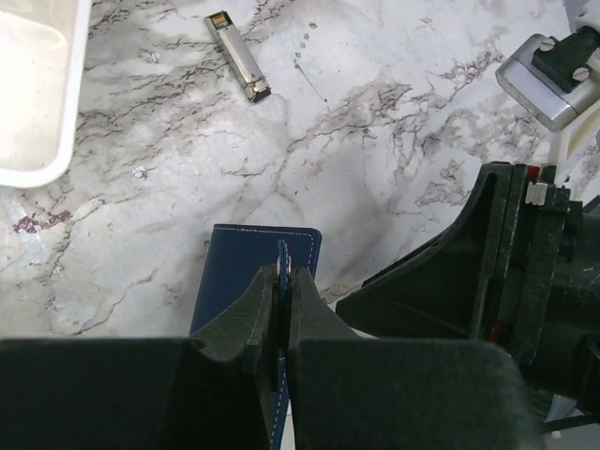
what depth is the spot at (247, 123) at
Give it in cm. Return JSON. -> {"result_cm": 24.2}
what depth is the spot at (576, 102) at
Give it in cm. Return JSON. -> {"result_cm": 15.3}
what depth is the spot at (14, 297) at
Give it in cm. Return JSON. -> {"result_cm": 18.2}
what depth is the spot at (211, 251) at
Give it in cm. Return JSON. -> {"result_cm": 20.3}
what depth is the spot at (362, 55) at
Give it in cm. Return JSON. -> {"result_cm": 29.0}
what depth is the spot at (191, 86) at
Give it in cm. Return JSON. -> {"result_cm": 22.5}
